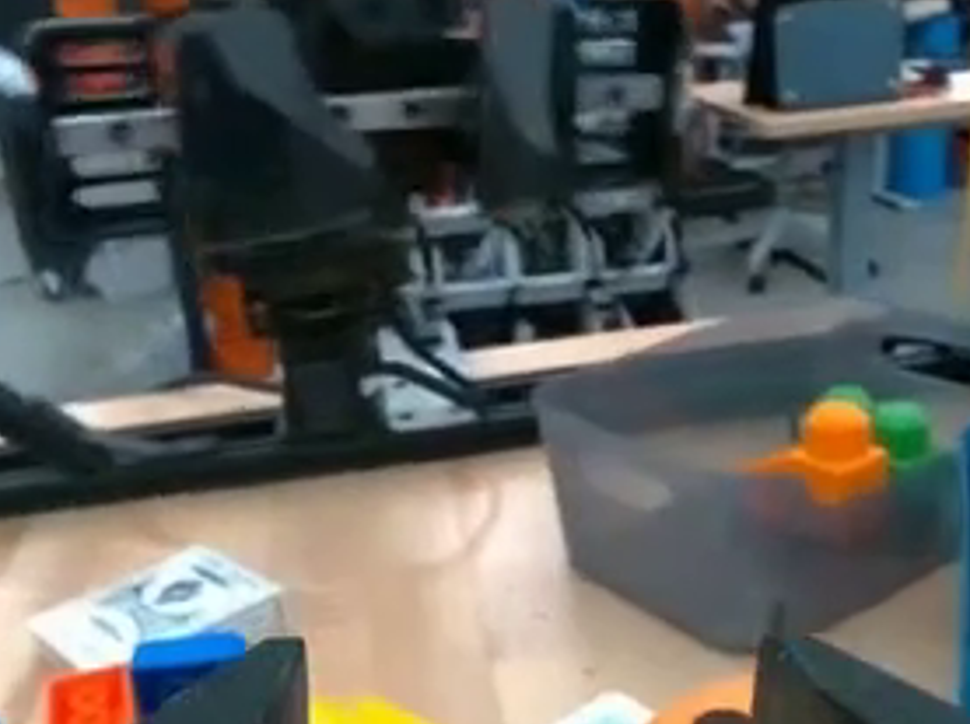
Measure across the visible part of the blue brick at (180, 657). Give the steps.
Actual size ~ 3.6 cm
Edges: (134, 687), (217, 634)
Apparent size = sqrt((217 - 134)**2 + (687 - 634)**2) = 98 px
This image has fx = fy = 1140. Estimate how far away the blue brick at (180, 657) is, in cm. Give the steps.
Depth = focal length * actual size / apparent size = 1140 * 3.6 / 98 = 41.9 cm
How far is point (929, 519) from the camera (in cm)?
45.4
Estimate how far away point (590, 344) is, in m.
0.783
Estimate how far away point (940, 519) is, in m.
0.459
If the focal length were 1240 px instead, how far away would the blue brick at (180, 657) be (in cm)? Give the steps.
Depth = focal length * actual size / apparent size = 1240 * 3.6 / 98 = 45.6 cm
